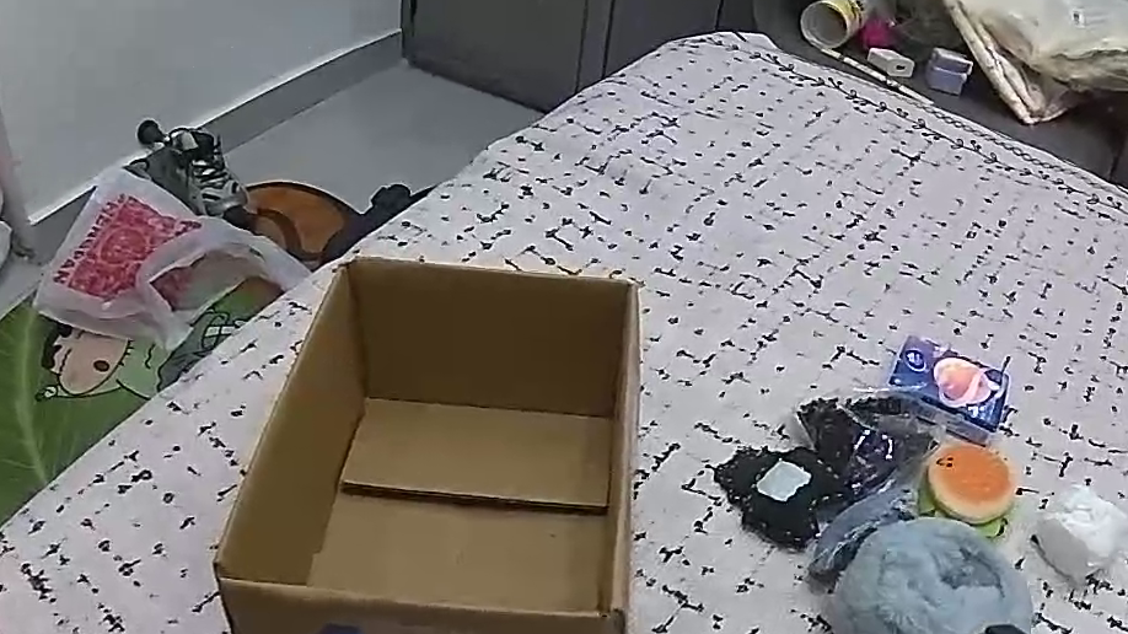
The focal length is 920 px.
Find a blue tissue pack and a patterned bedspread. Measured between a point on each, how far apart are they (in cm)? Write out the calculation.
Blue tissue pack: at (955, 386), depth ≈ 53.1 cm
Patterned bedspread: at (798, 219), depth ≈ 68.3 cm
Difference across the image ≈ 15.1 cm
Depth difference = 68.3 − 53.1 = 15.2 cm
Total distance = √(difference across the image² + depth difference²) = √(15.1² + 15.2²) = 21.4 cm
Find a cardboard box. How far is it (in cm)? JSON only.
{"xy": [436, 490], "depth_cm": 45.3}
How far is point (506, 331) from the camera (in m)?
0.47
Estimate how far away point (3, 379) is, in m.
1.02
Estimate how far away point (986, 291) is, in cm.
64.5
